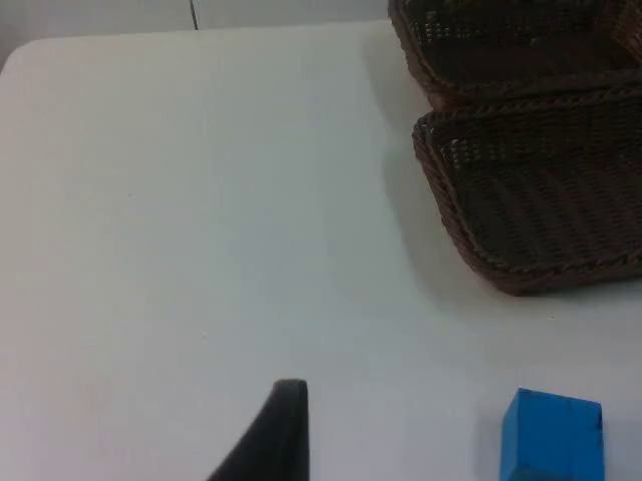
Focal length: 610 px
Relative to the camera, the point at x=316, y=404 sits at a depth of 427 mm.
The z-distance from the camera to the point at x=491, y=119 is 539 mm.
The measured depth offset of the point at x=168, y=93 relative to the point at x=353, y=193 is 105 mm.
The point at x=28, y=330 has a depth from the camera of 471 mm.
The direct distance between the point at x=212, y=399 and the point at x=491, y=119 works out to 331 mm.
